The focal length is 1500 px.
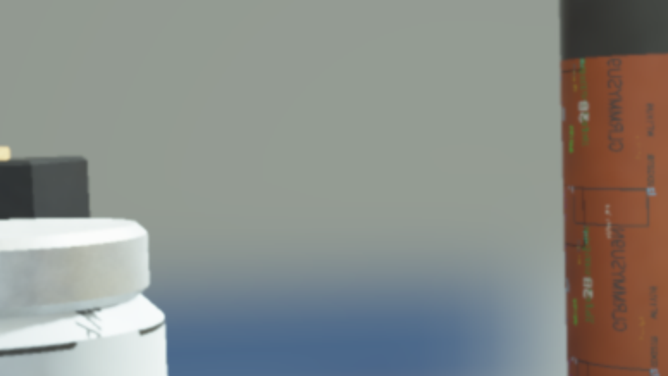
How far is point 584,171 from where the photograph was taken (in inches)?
18.11

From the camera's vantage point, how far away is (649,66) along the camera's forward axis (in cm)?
44.1

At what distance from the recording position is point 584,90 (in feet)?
1.502

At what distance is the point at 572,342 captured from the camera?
473 millimetres
